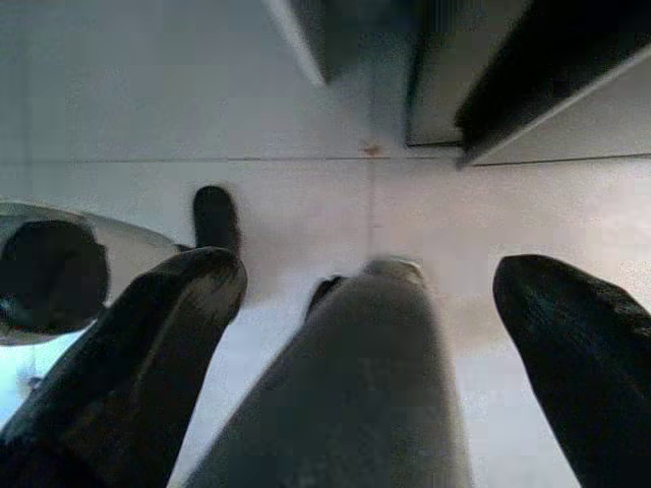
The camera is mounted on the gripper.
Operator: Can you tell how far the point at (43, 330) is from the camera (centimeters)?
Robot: About 27.3 cm
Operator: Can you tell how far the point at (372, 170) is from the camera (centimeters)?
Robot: About 58.6 cm
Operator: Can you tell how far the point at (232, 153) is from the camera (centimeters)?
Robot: About 60.6 cm
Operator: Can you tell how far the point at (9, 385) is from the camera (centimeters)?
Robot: About 67.5 cm
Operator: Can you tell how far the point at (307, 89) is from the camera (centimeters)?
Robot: About 58.3 cm
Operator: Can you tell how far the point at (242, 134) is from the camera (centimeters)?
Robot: About 60.1 cm
